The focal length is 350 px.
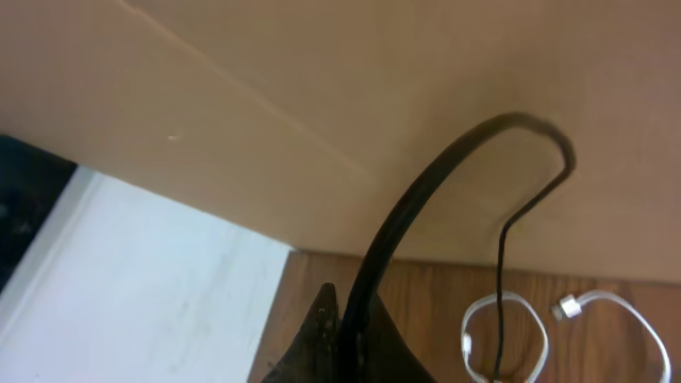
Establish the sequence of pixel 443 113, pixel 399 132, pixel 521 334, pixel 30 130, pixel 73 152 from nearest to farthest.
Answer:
pixel 443 113 → pixel 399 132 → pixel 521 334 → pixel 30 130 → pixel 73 152

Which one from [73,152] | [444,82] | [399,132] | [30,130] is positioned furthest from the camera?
[73,152]

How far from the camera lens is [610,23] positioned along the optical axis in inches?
4.37

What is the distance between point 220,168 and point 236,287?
0.336m

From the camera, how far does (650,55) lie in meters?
0.118

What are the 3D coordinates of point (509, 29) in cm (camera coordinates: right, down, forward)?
(6.1, -5.7, 12.1)

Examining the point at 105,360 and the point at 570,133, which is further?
the point at 105,360

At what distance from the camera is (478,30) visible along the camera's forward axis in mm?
125

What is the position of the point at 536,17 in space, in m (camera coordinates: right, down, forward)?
(0.067, -0.058, 0.115)

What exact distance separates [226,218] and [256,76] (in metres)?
0.467

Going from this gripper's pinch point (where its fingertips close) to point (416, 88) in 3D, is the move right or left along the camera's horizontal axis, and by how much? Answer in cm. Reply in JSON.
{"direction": "right", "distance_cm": 3.8}

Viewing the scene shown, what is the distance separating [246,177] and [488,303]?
314 millimetres

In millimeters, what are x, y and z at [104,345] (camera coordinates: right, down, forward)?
(-328, 219, 482)

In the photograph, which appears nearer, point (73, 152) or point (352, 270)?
point (73, 152)

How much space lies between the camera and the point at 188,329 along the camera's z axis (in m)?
0.561

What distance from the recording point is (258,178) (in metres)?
0.359

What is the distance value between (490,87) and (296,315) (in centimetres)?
55.5

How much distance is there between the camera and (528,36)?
0.400ft

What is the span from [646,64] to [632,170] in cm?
8.2

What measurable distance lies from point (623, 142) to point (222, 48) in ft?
0.653

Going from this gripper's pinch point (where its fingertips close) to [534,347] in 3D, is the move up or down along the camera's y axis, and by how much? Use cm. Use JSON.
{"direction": "down", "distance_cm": 12.8}

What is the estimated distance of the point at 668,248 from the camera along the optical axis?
252 mm

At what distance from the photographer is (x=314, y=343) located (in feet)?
0.203

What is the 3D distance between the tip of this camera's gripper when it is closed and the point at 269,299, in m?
0.615

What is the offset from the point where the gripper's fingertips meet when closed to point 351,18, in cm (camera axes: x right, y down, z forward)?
(0.6, -10.2, 4.0)

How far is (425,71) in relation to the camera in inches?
5.98

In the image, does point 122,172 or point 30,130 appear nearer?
point 30,130
